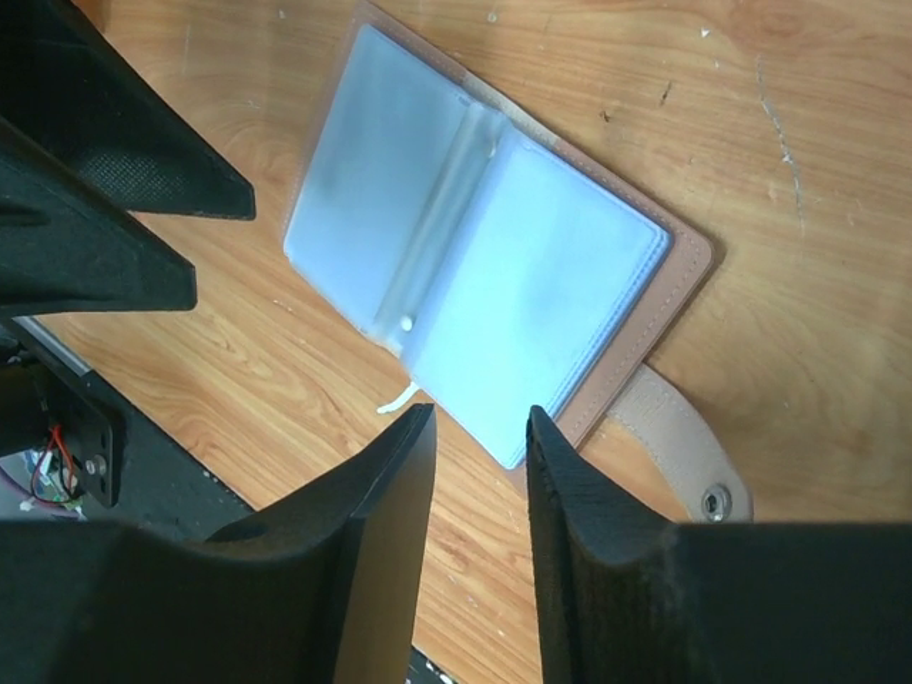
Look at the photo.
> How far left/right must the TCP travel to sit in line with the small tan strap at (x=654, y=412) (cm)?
right: 5.2 cm
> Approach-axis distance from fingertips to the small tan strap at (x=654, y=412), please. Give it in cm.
2.1 cm
